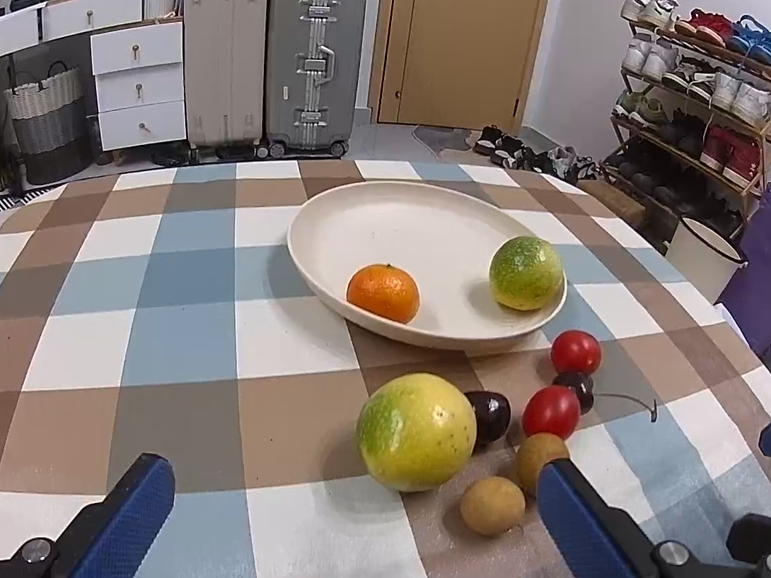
Input: Does the yellow-green citrus at (416, 431) fail to be nearer the lens than the green citrus at (527, 274)?
Output: no
Input: Does hugging the right side of the frame give less or more clearance from the green citrus at (527, 274) than hugging the left side?
Output: less
